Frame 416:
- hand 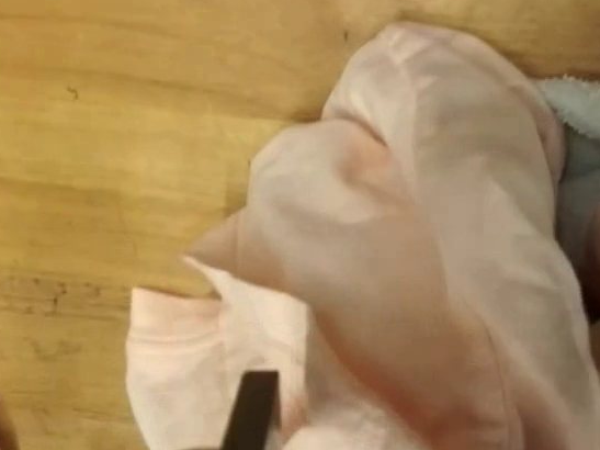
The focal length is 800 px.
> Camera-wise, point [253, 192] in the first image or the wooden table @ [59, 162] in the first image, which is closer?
Point [253, 192] in the first image
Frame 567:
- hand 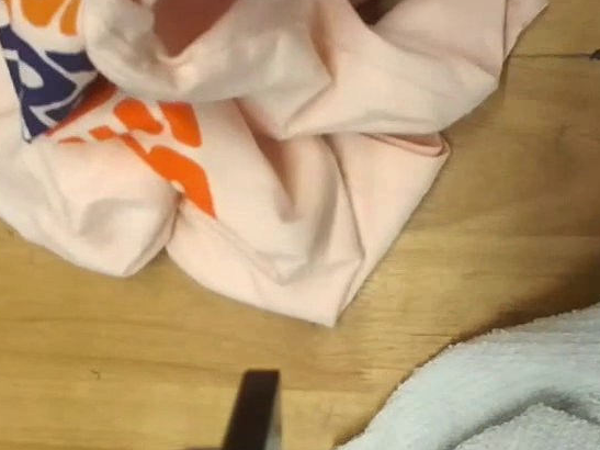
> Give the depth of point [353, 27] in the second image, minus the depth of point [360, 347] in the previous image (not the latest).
8.1 cm
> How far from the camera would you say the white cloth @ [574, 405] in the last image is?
Around 33.4 cm
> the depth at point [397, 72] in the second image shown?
Around 29.4 cm
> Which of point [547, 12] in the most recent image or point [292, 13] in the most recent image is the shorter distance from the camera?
Point [292, 13] in the most recent image
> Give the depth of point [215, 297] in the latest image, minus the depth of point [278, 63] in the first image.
7.9 cm
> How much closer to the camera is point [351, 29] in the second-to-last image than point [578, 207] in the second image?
4.9 cm
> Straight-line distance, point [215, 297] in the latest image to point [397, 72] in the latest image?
Around 14.6 cm
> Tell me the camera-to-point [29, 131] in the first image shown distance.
Around 34.3 cm
